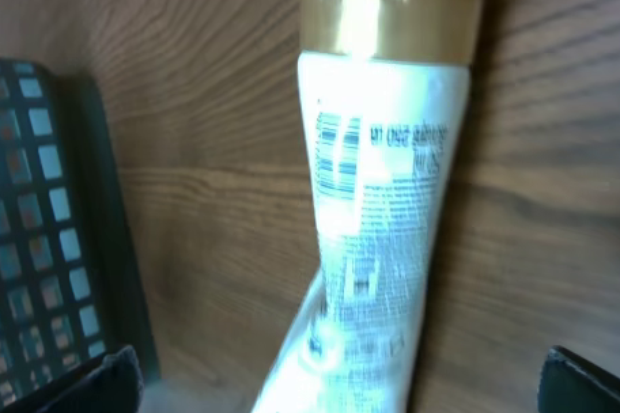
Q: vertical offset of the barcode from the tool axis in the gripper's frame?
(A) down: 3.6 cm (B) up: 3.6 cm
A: (B) up: 3.6 cm
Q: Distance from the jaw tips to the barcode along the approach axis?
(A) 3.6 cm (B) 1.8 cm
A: (A) 3.6 cm
